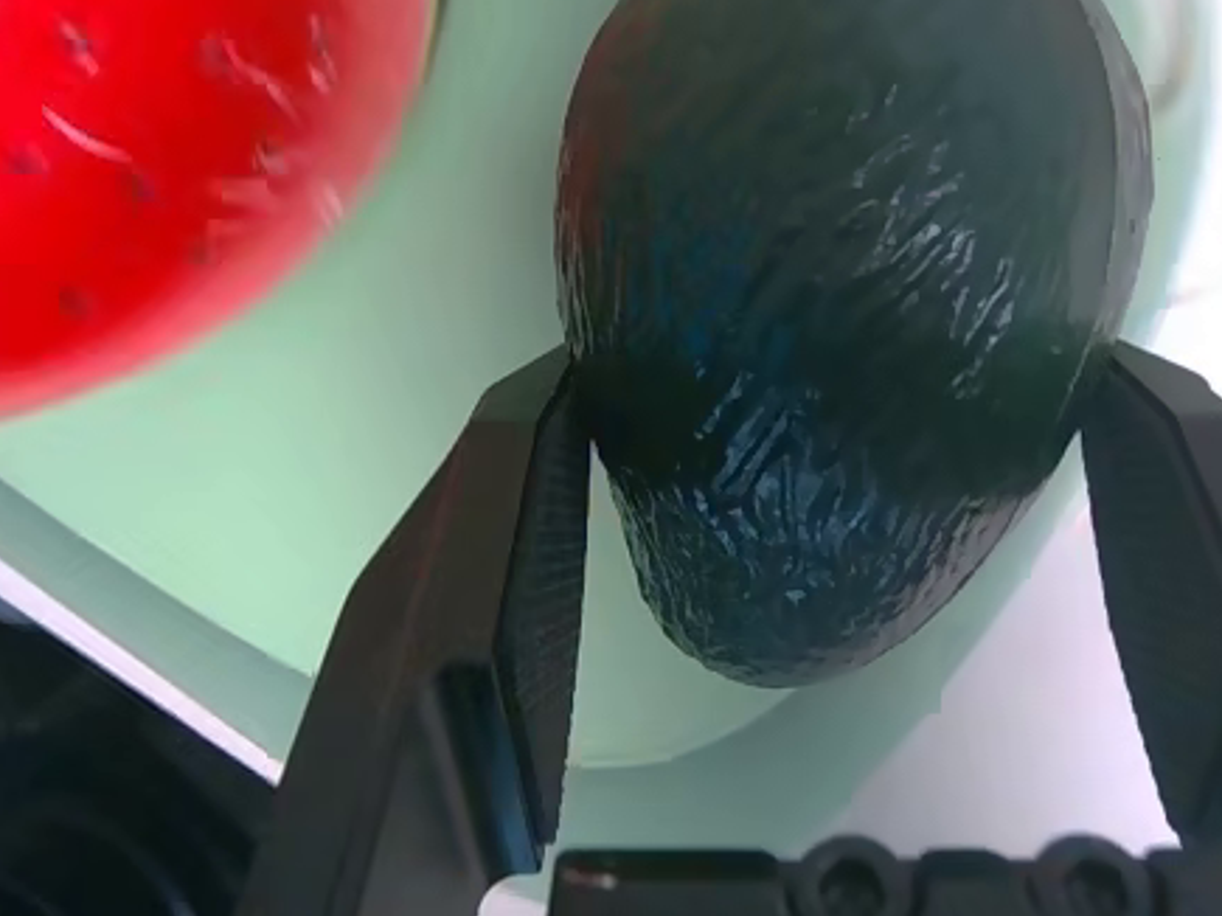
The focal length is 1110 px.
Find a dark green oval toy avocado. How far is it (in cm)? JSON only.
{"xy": [849, 257], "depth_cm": 9.6}
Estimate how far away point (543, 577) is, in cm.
10.0
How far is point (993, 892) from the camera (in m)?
0.061
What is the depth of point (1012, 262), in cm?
9.7
